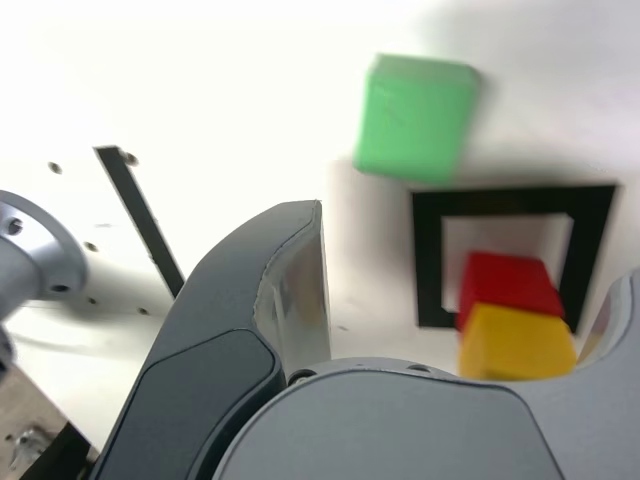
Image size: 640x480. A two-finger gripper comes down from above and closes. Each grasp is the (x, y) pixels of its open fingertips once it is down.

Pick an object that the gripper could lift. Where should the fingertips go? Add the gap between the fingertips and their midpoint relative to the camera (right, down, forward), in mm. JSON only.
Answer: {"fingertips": [[345, 101], [484, 117]], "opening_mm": 62, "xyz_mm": [43, -59, 175]}

